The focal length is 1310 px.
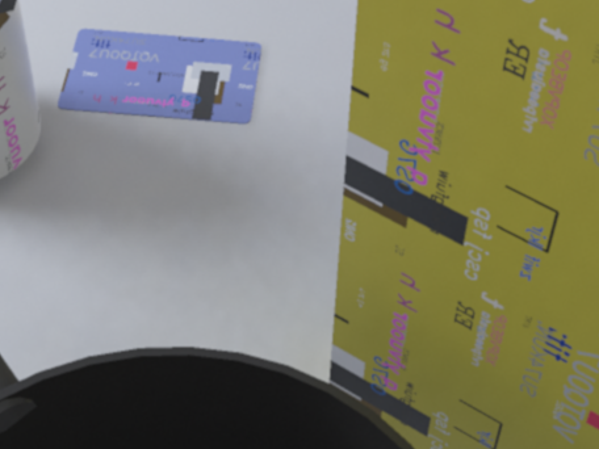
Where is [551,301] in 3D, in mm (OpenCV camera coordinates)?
(70, 21, 362)

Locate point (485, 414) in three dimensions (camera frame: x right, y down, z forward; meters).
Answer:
(0.060, 0.061, 0.417)

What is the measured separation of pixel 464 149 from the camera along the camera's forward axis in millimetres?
344

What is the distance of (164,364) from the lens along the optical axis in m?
0.388

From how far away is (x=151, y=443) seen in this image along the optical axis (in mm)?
419

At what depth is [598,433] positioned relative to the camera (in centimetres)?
38.8

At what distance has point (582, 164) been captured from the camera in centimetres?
32.2

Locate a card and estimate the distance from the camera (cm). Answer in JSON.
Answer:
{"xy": [162, 76], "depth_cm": 60.1}

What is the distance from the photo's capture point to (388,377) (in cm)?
43.8

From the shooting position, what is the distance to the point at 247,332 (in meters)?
0.509

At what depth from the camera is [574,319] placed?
361 millimetres
